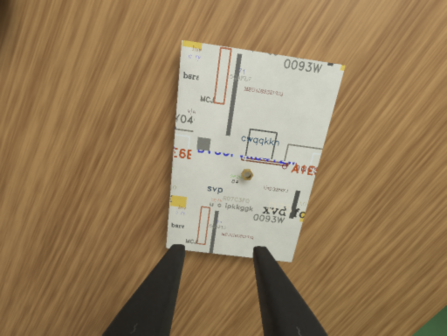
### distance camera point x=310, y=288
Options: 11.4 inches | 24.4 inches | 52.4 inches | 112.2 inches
11.4 inches

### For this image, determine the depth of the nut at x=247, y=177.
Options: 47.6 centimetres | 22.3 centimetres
22.3 centimetres

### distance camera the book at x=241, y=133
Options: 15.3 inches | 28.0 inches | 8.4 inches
8.4 inches

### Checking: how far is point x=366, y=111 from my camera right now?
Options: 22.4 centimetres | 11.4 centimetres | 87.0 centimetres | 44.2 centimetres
22.4 centimetres

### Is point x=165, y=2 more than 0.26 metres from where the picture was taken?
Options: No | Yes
No

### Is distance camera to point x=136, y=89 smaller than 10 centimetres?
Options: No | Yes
No

